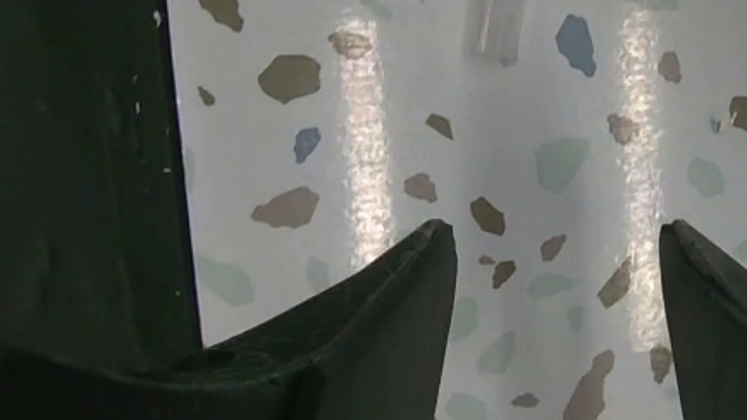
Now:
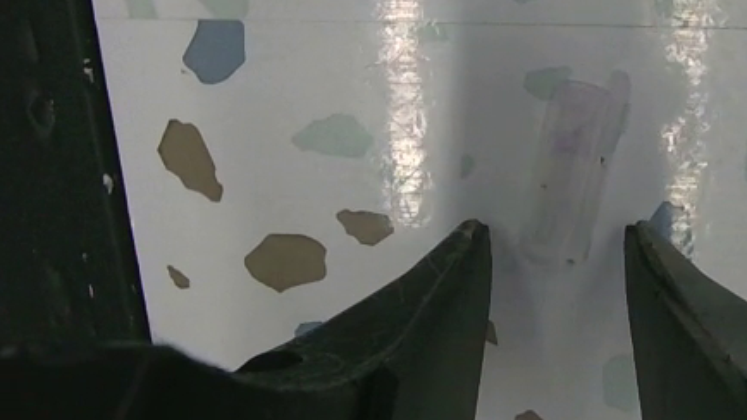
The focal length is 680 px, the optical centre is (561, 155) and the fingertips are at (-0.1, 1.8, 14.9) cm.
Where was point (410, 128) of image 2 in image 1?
out of view
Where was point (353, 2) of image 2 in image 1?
out of view
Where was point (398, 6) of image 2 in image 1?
out of view
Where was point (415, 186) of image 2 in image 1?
[387, 11]
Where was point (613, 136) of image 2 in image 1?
out of view
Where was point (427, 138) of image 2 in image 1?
out of view
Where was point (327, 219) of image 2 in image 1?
[322, 41]
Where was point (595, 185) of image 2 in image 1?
[518, 2]
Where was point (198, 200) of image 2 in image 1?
[224, 31]
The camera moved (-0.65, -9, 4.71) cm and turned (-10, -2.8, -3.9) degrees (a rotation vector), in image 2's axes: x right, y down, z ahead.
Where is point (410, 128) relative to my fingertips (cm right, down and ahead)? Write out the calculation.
Match in image 1: out of view, so can't triangulate
Estimated depth ≈ 14.8 cm
Right of the camera = (x − centre x) × depth ÷ focal length = (410 − 561) × 14.8 ÷ 680 = -3.3 cm
Down from the camera = (y − centre y) × depth ÷ focal length = (128 − 155) × 14.8 ÷ 680 = -0.6 cm
Offset = (right, down, depth) − fingertips = (-3.3, -0.6, 14.8) − (-0.1, 1.8, 14.9) = (-3.2, -2.4, -0.1) cm
Between the fingers? no
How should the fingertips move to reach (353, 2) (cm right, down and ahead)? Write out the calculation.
Match in image 1: out of view, so can't triangulate
Estimated depth ≈ 14.0 cm
Right of the camera = (x − centre x) × depth ÷ focal length = (353 − 561) × 14.0 ÷ 680 = -4.3 cm
Down from the camera = (y − centre y) × depth ÷ focal length = (2 − 155) × 14.0 ÷ 680 = -3.1 cm
Offset = (right, down, depth) − fingertips = (-4.3, -3.1, 14.0) − (-0.1, 1.8, 14.9) = (-4.2, -4.9, -0.9) cm
Between the fingers? no
